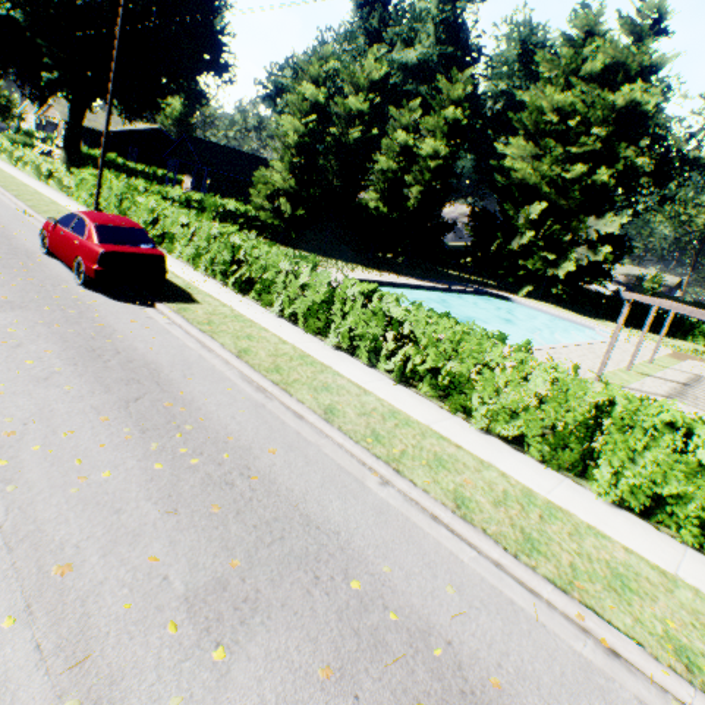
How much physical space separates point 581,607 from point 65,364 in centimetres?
778

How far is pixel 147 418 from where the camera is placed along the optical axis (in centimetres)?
661

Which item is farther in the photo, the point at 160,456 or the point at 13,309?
the point at 13,309

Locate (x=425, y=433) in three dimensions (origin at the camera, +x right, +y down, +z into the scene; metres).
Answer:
(1.29, 1.40, 8.51)

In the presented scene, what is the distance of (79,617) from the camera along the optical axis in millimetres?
3733

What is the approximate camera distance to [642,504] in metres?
8.47

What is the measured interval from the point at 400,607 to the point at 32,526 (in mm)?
3553

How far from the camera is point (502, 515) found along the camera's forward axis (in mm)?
6674

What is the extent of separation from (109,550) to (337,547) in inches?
90.2

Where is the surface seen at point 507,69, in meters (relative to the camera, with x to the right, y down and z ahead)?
(19.01, -34.80, 55.72)

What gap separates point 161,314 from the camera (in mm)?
10999

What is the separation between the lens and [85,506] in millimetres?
4792

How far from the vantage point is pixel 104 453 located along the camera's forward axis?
5.64 m

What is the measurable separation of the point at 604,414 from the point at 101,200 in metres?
22.1

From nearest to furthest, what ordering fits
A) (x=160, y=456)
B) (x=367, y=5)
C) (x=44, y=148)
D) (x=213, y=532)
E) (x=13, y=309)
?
(x=213, y=532) → (x=160, y=456) → (x=13, y=309) → (x=367, y=5) → (x=44, y=148)

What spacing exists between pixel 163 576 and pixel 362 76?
107ft

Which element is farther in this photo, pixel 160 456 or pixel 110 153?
pixel 110 153

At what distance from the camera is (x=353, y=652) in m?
4.17

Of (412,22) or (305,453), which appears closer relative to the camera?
(305,453)

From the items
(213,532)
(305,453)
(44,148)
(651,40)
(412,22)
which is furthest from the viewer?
(44,148)

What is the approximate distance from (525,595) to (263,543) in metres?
2.96

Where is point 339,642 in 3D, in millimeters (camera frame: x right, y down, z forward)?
(-122, 2468, 4218)

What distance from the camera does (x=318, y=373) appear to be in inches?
388
